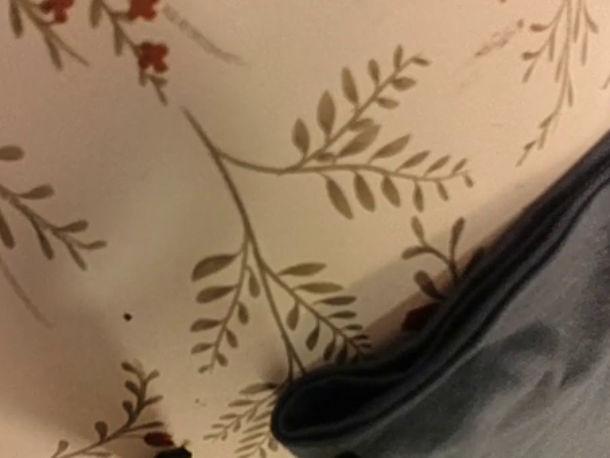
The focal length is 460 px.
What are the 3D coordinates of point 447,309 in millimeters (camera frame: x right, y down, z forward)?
(30, 16, 91)

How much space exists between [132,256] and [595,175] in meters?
0.094

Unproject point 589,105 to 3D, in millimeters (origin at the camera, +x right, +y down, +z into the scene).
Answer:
(59, -25, 81)

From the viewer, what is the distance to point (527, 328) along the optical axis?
0.099 meters

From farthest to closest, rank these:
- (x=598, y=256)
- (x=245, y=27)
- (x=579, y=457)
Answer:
(x=579, y=457), (x=598, y=256), (x=245, y=27)

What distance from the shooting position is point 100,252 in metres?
0.060

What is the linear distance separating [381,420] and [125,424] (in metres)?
0.054

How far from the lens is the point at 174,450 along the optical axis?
0.088 meters

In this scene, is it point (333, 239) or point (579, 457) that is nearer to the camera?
point (333, 239)

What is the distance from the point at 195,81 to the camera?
5.4 centimetres

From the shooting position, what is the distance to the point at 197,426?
0.086 meters

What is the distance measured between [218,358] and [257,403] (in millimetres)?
17

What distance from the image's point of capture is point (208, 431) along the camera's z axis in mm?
88

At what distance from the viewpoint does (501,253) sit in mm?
89

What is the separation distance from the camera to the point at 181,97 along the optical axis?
0.054 metres

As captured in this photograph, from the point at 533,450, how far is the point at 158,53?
19.2 centimetres

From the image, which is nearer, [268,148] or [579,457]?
[268,148]

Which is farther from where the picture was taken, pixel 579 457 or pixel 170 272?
pixel 579 457

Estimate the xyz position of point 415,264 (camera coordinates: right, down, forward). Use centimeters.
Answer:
(2.0, 0.6, 8.3)

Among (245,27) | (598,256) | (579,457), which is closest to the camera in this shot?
(245,27)

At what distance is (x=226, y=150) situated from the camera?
6.0 centimetres

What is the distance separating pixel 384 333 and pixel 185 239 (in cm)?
4.7

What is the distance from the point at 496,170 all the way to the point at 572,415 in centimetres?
13.9
